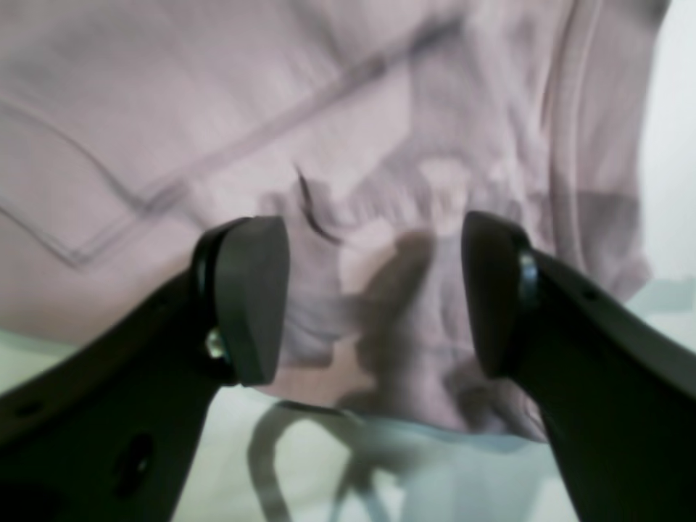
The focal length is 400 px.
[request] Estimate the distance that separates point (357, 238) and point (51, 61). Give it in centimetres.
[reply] I'd say 13.4 cm.
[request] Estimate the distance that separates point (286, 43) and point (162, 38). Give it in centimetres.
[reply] I'd say 4.7 cm.
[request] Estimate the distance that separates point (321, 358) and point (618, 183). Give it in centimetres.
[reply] I'd say 12.3 cm.
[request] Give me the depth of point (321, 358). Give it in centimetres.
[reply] I'd estimate 15.0 cm.
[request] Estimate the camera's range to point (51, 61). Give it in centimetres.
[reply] Estimated at 15.4 cm.
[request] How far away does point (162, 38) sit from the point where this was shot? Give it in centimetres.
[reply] The depth is 15.1 cm.
